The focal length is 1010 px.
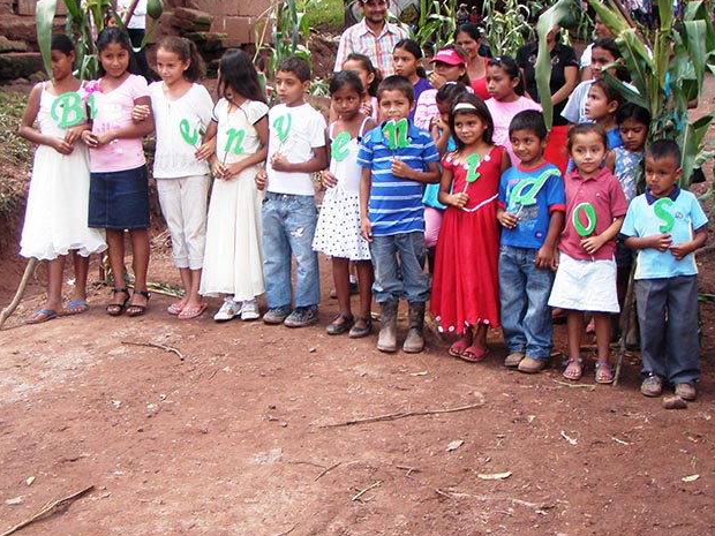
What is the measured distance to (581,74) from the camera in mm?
6193

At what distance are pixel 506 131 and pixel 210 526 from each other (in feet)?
9.00

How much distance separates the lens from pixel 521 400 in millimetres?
4506

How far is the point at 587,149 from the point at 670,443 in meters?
1.40

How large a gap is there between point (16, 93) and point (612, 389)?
7123 mm

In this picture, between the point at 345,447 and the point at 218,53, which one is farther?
the point at 218,53

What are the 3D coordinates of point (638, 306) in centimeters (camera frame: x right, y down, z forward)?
(127, 17, 460)

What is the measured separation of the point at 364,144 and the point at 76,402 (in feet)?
6.28

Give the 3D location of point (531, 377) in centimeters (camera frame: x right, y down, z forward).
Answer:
(82, 52, 481)

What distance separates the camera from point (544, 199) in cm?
485

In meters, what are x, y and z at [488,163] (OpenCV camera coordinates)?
(0.64, -0.52, 4.99)

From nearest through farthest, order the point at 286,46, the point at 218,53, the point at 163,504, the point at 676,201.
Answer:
the point at 163,504 < the point at 676,201 < the point at 286,46 < the point at 218,53

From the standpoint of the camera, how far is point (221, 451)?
4.16 metres

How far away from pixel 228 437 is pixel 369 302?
1481 millimetres

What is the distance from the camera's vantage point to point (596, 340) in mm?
5075

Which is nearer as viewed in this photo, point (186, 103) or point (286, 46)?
point (186, 103)

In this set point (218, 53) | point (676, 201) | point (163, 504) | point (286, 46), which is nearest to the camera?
point (163, 504)

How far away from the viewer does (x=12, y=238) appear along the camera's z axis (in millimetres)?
7971

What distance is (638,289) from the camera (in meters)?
4.57

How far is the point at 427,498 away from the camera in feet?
12.1

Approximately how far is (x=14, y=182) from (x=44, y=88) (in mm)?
2429

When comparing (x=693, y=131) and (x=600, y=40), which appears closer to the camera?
(x=693, y=131)

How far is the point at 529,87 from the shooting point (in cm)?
647
